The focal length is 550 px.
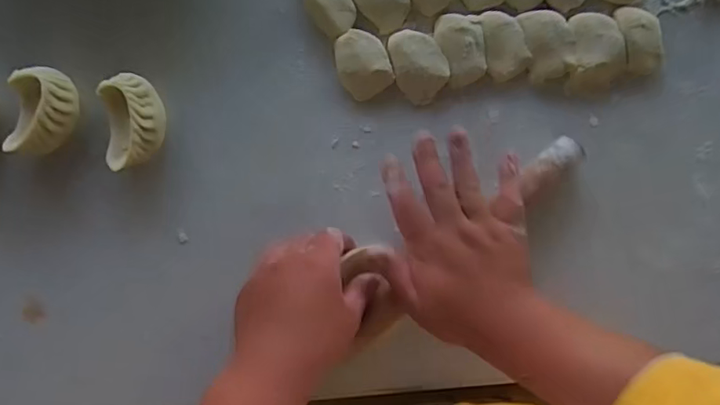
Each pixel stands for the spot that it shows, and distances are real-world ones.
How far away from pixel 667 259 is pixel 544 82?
0.590ft

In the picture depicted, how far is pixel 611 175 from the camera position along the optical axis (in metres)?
0.443

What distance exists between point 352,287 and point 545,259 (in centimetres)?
15.2

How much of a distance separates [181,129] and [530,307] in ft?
0.945

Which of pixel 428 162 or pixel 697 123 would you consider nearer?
pixel 428 162

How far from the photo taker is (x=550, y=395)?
366mm

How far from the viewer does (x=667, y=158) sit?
1.489ft

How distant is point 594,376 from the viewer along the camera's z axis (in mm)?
348

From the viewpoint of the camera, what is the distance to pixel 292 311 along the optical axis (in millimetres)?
342

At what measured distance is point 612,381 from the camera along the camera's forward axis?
0.343 m

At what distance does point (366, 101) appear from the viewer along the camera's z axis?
435mm

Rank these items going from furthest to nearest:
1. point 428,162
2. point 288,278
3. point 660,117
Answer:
point 660,117 > point 428,162 > point 288,278

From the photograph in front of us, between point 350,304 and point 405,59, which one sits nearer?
point 350,304

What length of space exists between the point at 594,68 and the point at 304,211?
256mm

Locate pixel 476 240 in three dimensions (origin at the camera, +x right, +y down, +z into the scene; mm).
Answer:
(82, 27, 386)

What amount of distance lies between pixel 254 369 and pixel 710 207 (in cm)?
39.2

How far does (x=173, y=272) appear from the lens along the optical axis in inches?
16.94

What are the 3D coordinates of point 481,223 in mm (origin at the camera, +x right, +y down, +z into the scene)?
(88, 15, 395)

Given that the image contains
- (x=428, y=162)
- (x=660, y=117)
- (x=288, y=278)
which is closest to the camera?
(x=288, y=278)

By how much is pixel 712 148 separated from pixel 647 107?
0.220 ft

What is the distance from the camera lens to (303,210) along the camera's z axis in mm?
436

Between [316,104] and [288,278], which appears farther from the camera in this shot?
[316,104]

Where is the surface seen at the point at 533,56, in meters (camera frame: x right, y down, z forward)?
(0.139, -0.117, 0.436)
